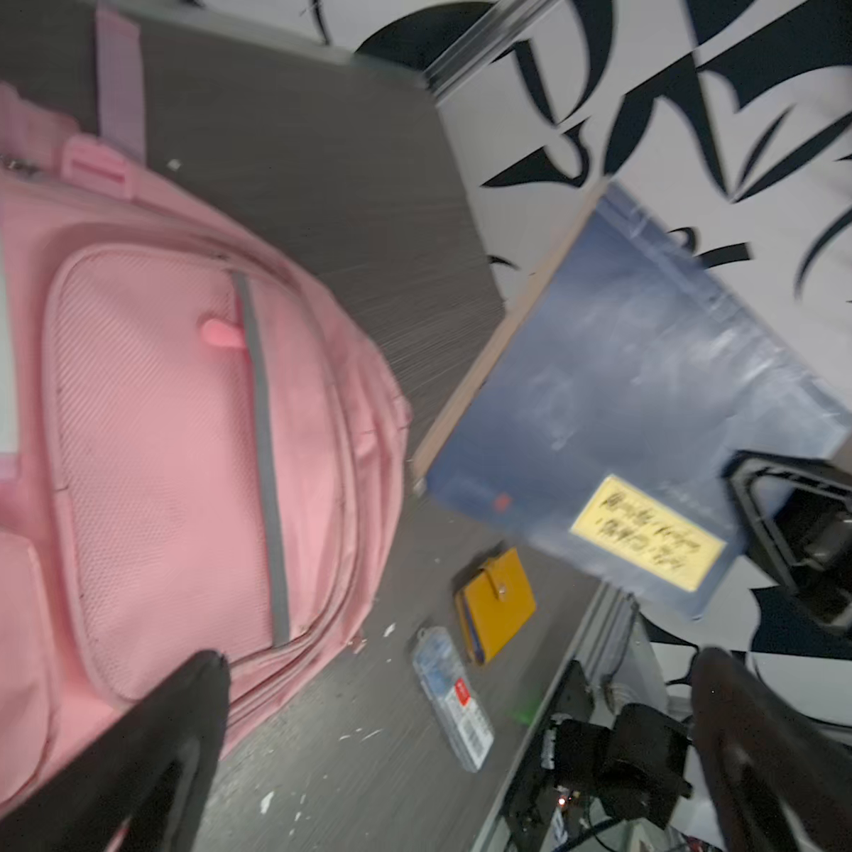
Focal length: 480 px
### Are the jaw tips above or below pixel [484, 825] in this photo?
Above.

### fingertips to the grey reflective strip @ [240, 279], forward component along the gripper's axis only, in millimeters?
234 mm.

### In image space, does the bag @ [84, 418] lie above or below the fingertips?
Above.

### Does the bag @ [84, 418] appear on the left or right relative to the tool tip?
Left.

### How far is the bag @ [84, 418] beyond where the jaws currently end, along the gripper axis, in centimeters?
14.2 cm.

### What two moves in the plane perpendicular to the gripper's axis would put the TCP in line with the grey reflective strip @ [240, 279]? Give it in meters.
Left: 0.126 m; up: 0.023 m.

